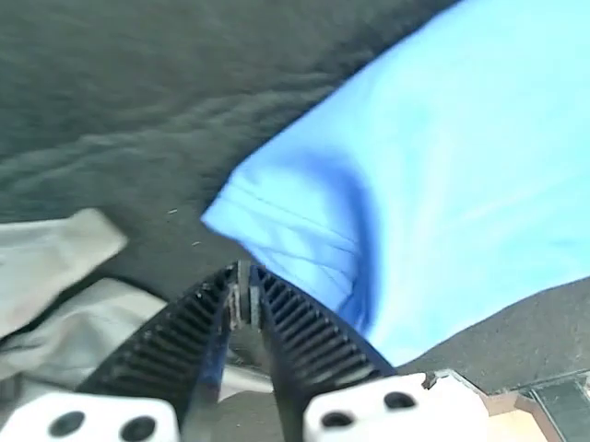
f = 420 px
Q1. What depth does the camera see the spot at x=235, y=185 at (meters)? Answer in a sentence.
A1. Measured from the camera, the spot at x=235, y=185 is 0.167 meters away.

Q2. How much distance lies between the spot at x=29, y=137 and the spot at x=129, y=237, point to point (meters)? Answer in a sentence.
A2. The segment joining the spot at x=29, y=137 and the spot at x=129, y=237 has a length of 0.056 meters.

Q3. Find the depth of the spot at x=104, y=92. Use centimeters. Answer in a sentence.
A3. The range from the camera to the spot at x=104, y=92 is 14.3 centimeters.

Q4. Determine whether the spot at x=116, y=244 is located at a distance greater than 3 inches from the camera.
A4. yes

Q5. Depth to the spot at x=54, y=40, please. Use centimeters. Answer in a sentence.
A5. In this image, the depth of the spot at x=54, y=40 is roughly 13.0 centimeters.

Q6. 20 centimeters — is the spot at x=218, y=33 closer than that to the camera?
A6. yes

